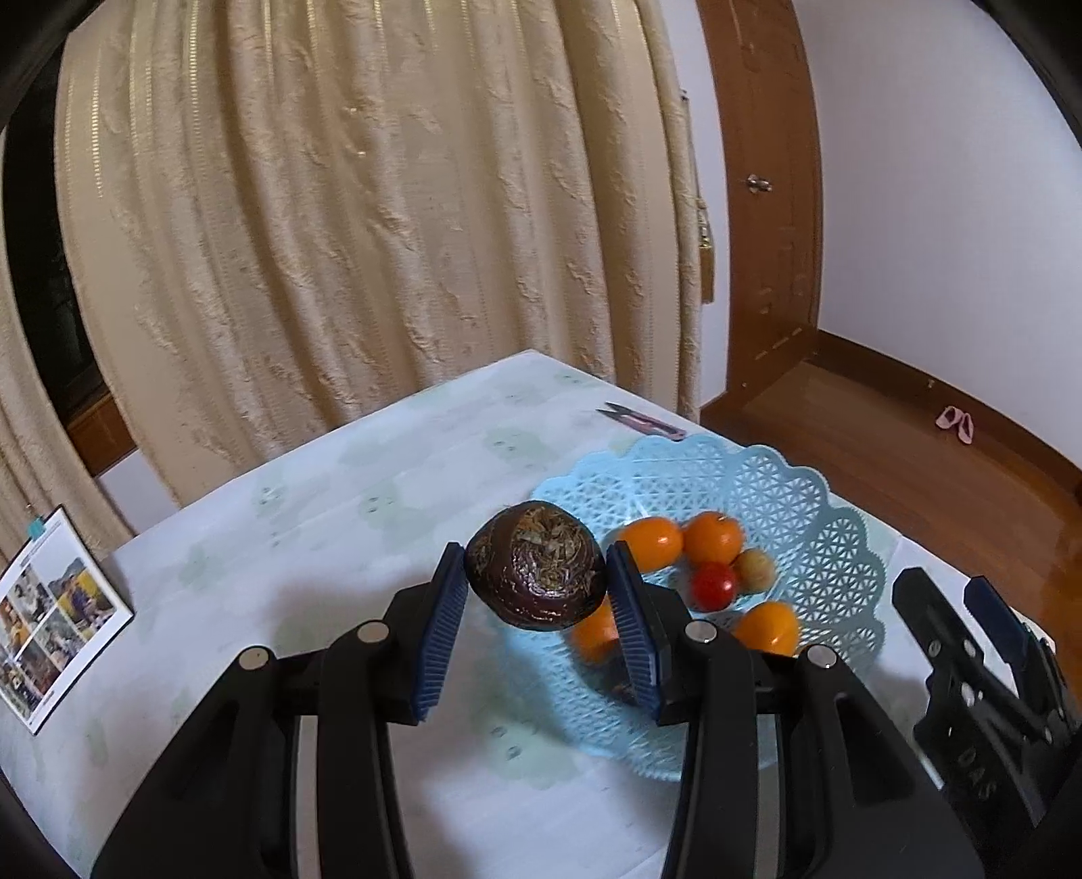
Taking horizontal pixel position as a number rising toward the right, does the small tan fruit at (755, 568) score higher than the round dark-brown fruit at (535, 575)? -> yes
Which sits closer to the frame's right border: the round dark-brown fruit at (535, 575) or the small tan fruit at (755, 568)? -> the small tan fruit
